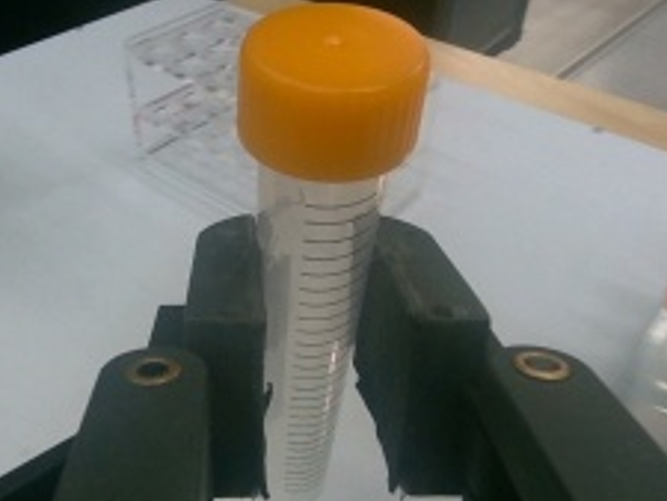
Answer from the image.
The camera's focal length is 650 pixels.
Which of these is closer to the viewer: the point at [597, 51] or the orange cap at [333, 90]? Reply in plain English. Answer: Weighing the point at [597, 51] against the orange cap at [333, 90] for camera distance, the nearer is the orange cap at [333, 90].
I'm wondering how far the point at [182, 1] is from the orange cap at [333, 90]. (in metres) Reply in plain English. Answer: Between the orange cap at [333, 90] and the point at [182, 1], the distance is 0.60 m.
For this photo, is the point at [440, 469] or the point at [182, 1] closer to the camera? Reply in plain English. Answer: Between the point at [440, 469] and the point at [182, 1], the lens is nearest to the point at [440, 469].
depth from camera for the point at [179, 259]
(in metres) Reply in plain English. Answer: As far as I can tell, the point at [179, 259] is 0.33 m from the camera.
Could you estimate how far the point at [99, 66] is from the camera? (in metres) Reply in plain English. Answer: The scene depth at the point at [99, 66] is 0.49 m.
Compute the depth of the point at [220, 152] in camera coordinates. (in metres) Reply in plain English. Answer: In this image, the depth of the point at [220, 152] is roughly 0.35 m.
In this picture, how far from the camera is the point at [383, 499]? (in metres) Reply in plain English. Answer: The distance between the lens and the point at [383, 499] is 0.23 m.
